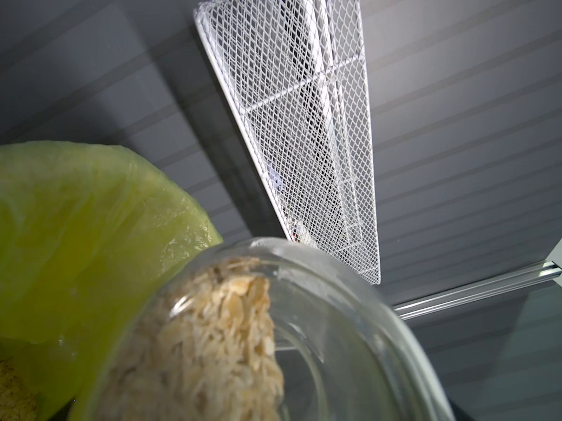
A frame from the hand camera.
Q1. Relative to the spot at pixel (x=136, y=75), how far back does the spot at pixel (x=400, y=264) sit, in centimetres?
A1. 32.8

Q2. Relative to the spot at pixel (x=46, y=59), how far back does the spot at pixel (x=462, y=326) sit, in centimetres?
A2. 43.9

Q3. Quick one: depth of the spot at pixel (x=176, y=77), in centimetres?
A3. 27.5

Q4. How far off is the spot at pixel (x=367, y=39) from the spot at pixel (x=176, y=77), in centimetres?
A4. 23.2

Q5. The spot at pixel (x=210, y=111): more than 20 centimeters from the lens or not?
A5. Yep

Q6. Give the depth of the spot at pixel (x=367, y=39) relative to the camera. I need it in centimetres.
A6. 29.2

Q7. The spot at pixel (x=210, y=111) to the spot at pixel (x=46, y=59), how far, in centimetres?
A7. 18.4

